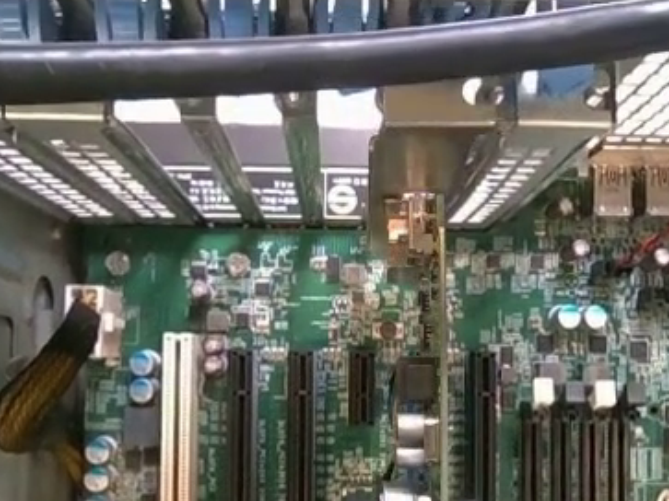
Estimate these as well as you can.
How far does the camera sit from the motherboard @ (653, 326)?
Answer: About 25.1cm
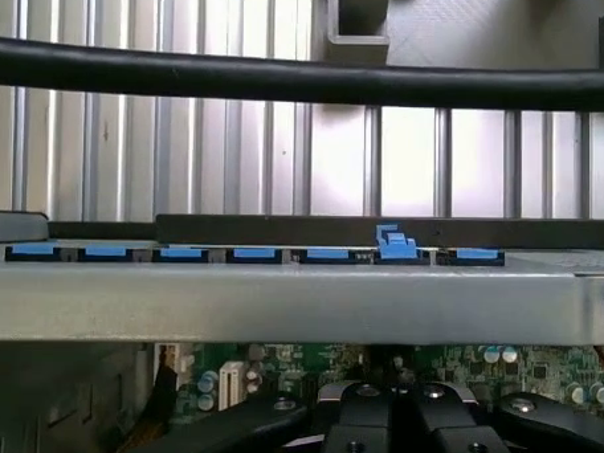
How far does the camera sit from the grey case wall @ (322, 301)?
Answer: About 11.9cm
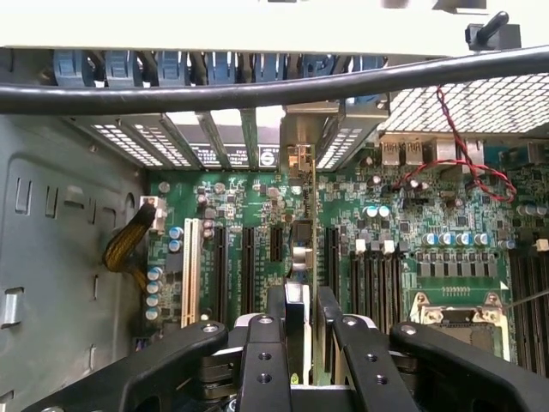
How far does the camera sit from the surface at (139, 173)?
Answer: About 25.0cm
